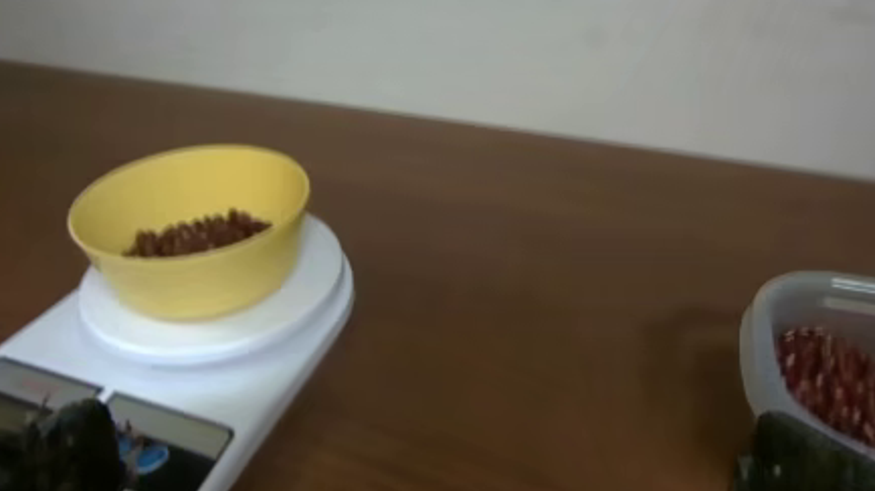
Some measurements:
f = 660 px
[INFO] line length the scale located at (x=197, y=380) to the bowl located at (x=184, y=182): 130 mm
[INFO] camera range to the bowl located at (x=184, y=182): 390 mm
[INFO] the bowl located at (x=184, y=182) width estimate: 110 mm
